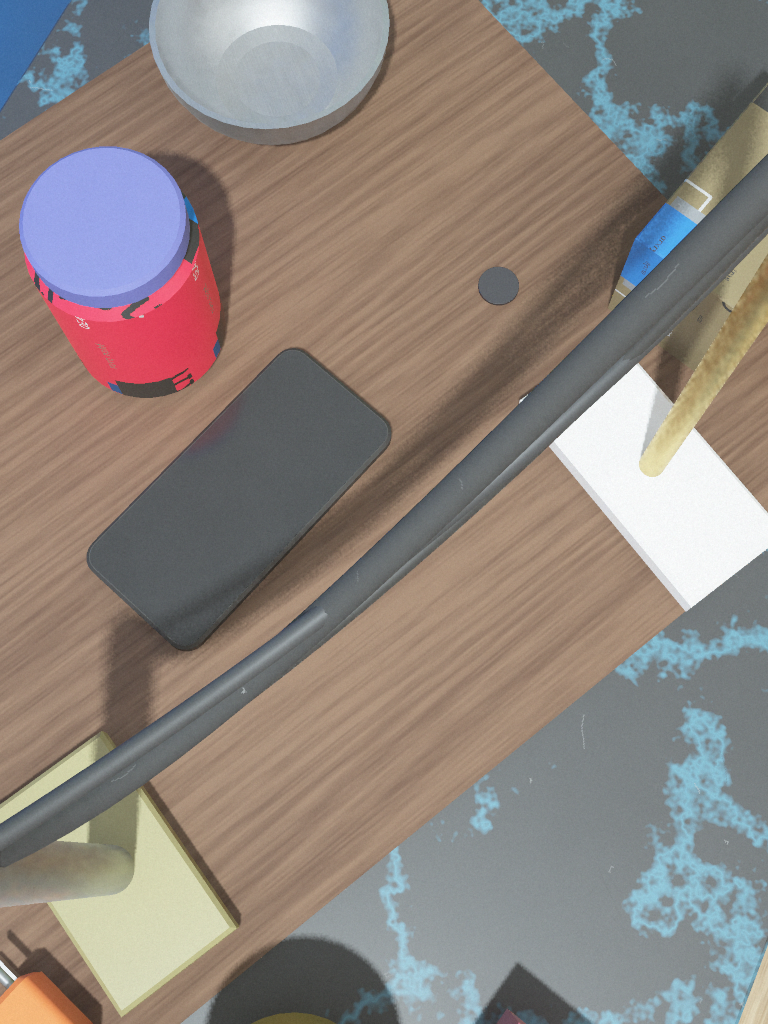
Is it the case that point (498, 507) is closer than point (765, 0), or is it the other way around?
point (498, 507)

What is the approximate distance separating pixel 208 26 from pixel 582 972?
49.4cm

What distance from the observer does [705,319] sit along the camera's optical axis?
1.873 ft

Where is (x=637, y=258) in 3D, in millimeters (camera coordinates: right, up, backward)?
(114, 114, -569)

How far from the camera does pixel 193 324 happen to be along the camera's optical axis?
0.563 meters

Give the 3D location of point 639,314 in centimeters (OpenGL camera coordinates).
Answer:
(6.4, 4.9, -31.6)

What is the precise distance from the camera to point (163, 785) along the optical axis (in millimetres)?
566

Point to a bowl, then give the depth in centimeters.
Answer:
(269,62), 66.1 centimeters

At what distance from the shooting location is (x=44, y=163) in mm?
650

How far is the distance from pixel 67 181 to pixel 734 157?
291 millimetres

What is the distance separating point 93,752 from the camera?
0.555 meters

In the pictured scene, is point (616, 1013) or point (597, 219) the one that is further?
point (597, 219)

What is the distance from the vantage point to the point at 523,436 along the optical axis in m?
0.339

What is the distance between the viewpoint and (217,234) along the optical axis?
639 millimetres

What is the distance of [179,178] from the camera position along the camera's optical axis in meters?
0.647

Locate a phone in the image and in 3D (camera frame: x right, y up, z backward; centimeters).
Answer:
[238,499], at (-6.8, 0.6, -59.3)

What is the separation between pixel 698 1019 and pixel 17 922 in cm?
29.6

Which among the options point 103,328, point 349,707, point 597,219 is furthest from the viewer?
point 597,219

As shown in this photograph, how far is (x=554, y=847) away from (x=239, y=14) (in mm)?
446
